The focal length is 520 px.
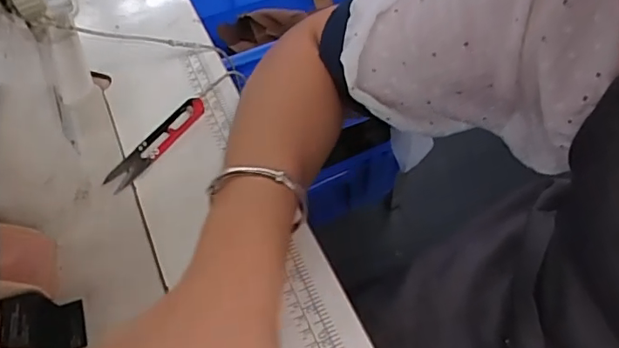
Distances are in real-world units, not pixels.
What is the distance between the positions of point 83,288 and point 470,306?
1.135ft

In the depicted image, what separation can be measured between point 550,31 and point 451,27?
5.8 cm

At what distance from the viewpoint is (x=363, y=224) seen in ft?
3.880

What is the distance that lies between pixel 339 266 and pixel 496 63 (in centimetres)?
82.3

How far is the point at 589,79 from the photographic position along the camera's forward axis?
28.1 centimetres

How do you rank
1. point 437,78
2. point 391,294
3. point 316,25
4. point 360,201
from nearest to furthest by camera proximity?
point 437,78 → point 316,25 → point 391,294 → point 360,201

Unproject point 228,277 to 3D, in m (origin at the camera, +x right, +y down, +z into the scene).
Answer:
(-0.040, 0.052, 0.261)

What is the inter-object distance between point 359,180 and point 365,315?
1.490ft

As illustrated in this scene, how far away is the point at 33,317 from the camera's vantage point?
34.7 cm

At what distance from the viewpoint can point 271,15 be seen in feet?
2.366

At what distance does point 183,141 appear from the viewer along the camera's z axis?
438 millimetres

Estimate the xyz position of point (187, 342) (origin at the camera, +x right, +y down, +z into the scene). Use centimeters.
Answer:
(-5.5, 7.6, 23.5)

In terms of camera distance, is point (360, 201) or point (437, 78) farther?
point (360, 201)

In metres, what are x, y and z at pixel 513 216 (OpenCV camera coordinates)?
(0.220, 0.046, 0.563)

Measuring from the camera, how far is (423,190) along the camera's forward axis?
1229mm

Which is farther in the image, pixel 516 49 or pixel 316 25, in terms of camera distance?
pixel 316 25

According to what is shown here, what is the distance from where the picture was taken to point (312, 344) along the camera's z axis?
1.119 feet

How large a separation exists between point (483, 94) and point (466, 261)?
0.245 m

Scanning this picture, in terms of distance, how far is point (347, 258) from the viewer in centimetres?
111.4

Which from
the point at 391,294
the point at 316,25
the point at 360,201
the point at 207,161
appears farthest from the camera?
the point at 360,201

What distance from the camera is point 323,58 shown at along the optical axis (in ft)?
1.232

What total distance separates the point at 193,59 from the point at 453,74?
0.265 metres

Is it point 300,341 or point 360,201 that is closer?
point 300,341
